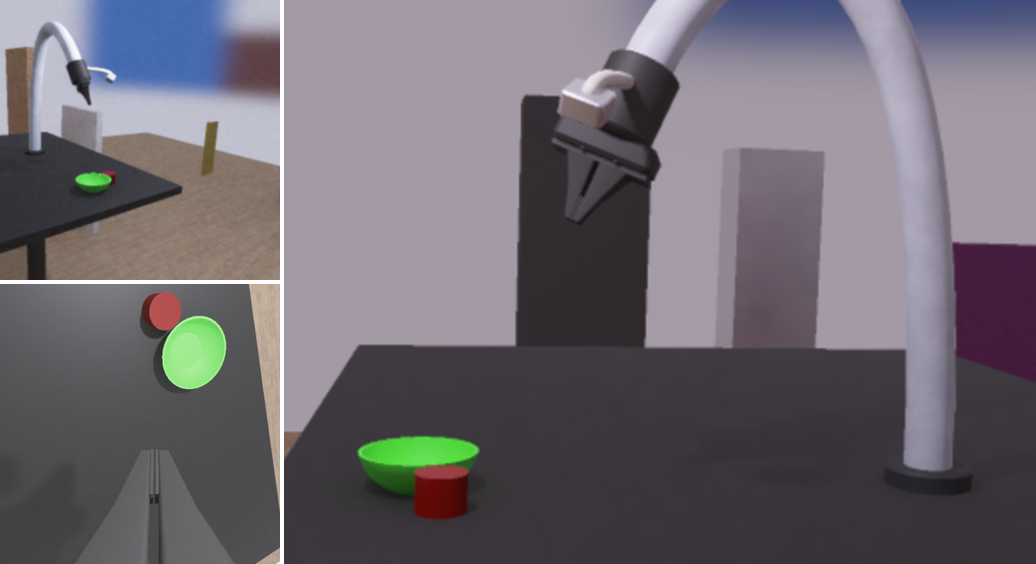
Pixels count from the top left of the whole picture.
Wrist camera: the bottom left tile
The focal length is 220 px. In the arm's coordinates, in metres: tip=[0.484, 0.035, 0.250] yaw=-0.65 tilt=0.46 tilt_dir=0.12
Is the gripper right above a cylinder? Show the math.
Cylinder: at (161, 310)
Where the gripper would land: (96, 354)
Error right in the picture ≈ 0.092 m
Error up in the picture ≈ 0.061 m
Picture right, in the arm's axes = (cos(yaw), sin(yaw)) = (cos(-0.65), sin(-0.65)) = (0.796, -0.605)
Picture up, in the arm's axes = (-sin(yaw), cos(yaw)) = (0.605, 0.796)
Move = error right · picture right + error up · picture up = 0.092 · (0.796, -0.605) + 0.061 · (0.605, 0.796) = (0.110, -0.007) m
New position = tip + move = (0.484, 0.035) + (0.110, -0.007) = (0.594, 0.028) m
Distance to move = √(0.110² + (-0.007)²) = 0.110 m
Lined up (within 0.02 m)? 0.110 ≥ 0.02, so no
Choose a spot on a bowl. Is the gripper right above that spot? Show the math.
Bowl: at (193, 352)
Where the gripper would land: (96, 354)
Error right in the picture ≈ 0.166 m
Error up in the picture ≈ -0.006 m
Picture right, in the arm's axes = (cos(yaw), sin(yaw)) = (cos(-0.65), sin(-0.65)) = (0.796, -0.605)
Picture up, in the arm's axes = (-sin(yaw), cos(yaw)) = (0.605, 0.796)
Move = error right · picture right + error up · picture up = 0.166 · (0.796, -0.605) + (-0.006) · (0.605, 0.796) = (0.129, -0.105) m
New position = tip + move = (0.484, 0.035) + (0.129, -0.105) = (0.613, -0.070) m
Distance to move = √(0.129² + (-0.105)²) = 0.166 m
Lined up (within 0.02 m)? 0.166 ≥ 0.02, so no
